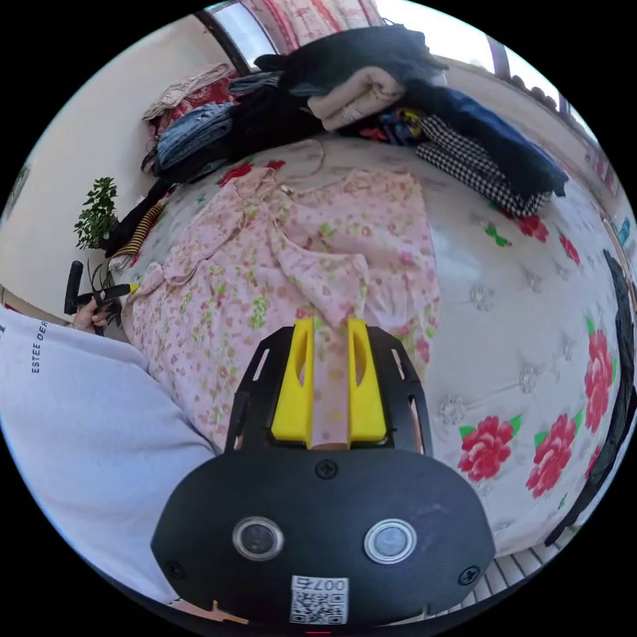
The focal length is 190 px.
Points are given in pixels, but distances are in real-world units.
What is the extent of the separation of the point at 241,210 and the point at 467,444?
55.0cm

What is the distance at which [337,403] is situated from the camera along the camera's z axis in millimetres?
188

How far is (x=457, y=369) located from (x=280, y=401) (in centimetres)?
20.1

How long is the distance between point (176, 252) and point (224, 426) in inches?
17.57

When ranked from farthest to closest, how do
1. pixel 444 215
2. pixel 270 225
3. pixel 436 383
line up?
pixel 270 225
pixel 444 215
pixel 436 383

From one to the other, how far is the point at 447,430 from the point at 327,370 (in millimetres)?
155

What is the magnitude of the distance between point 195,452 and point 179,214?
752mm

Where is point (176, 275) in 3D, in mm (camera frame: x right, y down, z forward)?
(-328, -111, 345)

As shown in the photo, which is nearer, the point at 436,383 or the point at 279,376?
the point at 279,376

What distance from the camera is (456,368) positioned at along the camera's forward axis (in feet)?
0.567

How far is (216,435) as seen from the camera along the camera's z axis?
0.212 m

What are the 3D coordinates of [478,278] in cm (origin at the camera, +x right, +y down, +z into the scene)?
(21.6, -6.2, 19.2)

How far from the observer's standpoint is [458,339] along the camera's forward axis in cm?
18.1

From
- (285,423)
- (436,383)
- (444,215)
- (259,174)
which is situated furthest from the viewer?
(259,174)

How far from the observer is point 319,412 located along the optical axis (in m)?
0.190

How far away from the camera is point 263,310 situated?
0.245 metres

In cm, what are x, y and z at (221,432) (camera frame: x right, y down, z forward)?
(-13.7, 15.2, 21.2)

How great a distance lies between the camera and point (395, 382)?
7.5 cm

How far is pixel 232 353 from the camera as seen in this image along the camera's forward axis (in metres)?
0.241

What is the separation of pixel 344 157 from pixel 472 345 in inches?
19.10

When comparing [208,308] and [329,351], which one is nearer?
[329,351]

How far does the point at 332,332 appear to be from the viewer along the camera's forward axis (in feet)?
0.700

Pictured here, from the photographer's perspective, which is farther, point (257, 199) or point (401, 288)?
point (257, 199)
